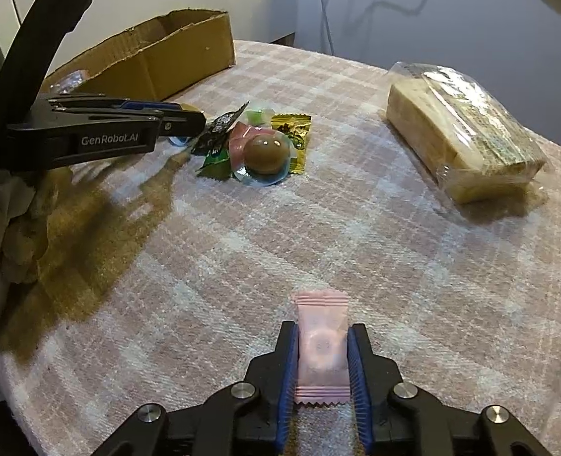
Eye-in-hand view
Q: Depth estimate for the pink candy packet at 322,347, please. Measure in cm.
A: about 11.3cm
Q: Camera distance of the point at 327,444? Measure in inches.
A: about 3.8in
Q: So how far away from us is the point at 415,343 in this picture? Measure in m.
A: about 0.118m
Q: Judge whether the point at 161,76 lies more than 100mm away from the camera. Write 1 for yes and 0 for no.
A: 1
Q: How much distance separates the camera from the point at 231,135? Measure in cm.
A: about 18.6cm
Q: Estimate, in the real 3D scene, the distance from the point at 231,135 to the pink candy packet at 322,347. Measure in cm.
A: about 13.7cm
